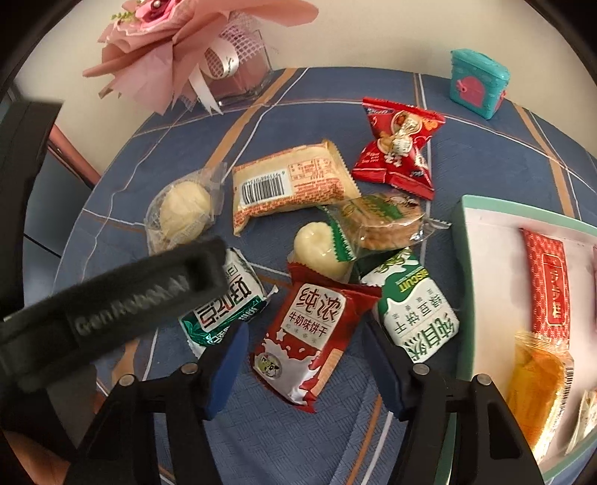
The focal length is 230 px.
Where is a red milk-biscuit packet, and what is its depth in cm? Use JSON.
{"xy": [310, 332], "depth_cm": 11.6}
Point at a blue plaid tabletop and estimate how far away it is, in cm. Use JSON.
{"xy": [466, 157], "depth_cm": 16.6}
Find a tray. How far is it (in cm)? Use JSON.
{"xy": [485, 213], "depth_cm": 12.8}
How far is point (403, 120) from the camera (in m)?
0.14
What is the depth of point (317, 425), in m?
0.12
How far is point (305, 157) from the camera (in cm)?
15.7
